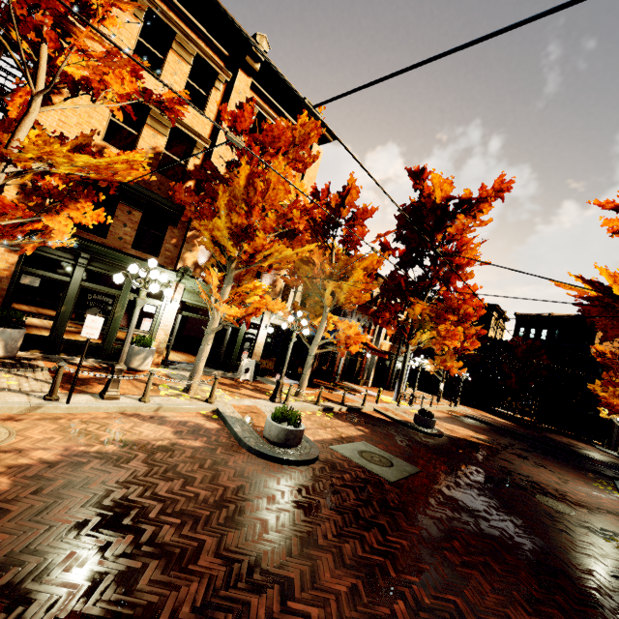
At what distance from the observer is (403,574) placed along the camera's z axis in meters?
4.54

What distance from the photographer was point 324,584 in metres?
3.93

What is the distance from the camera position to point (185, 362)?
47.9 ft

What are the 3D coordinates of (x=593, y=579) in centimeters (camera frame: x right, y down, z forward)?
(531, 506, 579)

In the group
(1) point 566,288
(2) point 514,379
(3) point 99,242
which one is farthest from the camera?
(2) point 514,379

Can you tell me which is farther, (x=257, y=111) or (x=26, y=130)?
(x=257, y=111)

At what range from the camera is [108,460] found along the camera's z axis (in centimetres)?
535

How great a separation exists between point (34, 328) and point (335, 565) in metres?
15.4

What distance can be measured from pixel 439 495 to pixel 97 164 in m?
10.5

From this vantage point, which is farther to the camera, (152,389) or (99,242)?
(99,242)

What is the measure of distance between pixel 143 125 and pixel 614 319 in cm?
1586

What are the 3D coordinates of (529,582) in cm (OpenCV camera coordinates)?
(367, 456, 516)

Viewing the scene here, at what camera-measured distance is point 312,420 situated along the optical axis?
11.5 meters

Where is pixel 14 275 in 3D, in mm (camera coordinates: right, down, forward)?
(-8638, -1007, 9078)

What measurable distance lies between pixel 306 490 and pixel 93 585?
381 centimetres

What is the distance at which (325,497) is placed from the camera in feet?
20.1

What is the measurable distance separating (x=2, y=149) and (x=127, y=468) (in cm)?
548

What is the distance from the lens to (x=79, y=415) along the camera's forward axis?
6754 millimetres

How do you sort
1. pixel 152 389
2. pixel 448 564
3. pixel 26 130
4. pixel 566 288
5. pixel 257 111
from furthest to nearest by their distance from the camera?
pixel 566 288 > pixel 257 111 > pixel 152 389 > pixel 26 130 > pixel 448 564

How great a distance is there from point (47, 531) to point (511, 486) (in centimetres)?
1211

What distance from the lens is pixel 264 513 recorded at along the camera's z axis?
5.08m

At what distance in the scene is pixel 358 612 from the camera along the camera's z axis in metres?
3.65

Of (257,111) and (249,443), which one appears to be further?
(257,111)
